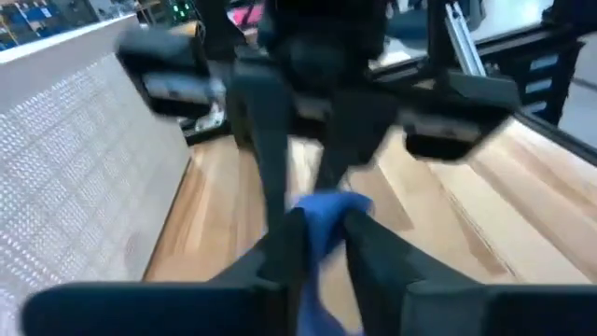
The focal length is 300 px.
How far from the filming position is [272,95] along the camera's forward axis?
131 millimetres

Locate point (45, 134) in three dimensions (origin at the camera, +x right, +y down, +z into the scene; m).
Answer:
(-0.184, -0.026, 0.216)

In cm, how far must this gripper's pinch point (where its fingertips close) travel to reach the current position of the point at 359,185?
24.2

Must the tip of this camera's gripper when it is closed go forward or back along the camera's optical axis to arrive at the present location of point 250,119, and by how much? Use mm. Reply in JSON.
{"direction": "forward", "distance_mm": 21}

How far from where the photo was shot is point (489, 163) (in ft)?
1.05

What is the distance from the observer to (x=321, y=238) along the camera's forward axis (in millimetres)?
97

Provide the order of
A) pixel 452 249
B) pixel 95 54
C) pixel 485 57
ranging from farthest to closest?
1. pixel 485 57
2. pixel 95 54
3. pixel 452 249

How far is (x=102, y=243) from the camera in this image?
25.5 cm

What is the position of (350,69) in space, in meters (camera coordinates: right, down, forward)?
(0.023, -0.047, 0.139)

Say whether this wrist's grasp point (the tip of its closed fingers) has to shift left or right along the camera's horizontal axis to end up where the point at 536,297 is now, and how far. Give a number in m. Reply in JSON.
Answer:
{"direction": "right", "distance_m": 0.018}

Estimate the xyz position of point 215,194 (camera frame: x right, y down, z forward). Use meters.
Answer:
(-0.113, 0.032, 0.399)

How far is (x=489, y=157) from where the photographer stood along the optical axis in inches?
12.96

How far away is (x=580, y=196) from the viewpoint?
260 millimetres

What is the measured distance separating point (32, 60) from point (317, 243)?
25.3 centimetres

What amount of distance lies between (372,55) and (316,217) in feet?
0.28

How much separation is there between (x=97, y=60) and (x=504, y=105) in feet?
1.11

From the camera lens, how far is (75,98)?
0.826 ft

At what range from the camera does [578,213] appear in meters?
0.25

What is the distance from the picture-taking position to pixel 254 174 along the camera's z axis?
1.366 feet

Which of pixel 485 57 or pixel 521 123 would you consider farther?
pixel 485 57

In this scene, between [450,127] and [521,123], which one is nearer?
[450,127]

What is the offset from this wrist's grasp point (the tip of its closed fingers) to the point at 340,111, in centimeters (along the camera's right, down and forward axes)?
(0.7, -4.5, 2.3)

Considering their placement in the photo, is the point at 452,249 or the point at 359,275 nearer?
the point at 359,275

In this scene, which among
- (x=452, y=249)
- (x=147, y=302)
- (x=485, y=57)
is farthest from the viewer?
(x=485, y=57)

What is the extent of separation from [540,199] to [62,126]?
0.41m

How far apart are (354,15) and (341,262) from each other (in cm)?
20.3

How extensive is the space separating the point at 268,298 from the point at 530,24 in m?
0.75
